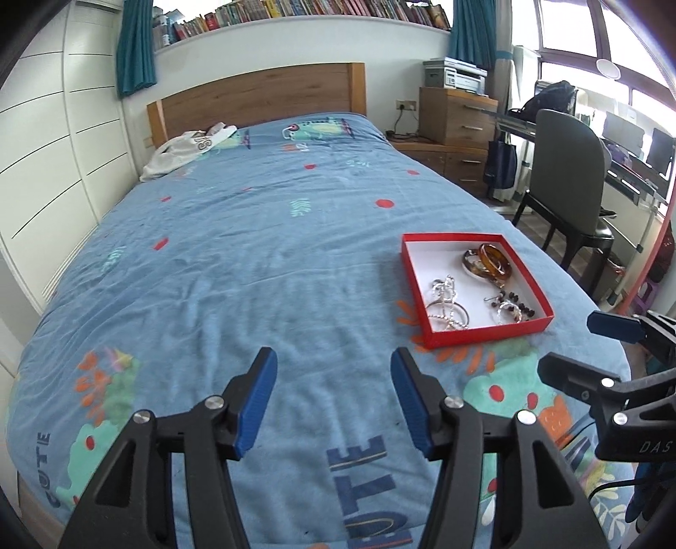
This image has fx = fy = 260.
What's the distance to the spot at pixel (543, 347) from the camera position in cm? 26.9
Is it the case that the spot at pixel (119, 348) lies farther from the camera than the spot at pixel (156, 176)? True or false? false
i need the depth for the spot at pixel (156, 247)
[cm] 50.3
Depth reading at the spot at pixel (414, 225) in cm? 51.1
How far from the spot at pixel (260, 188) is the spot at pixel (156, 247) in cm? 34.7
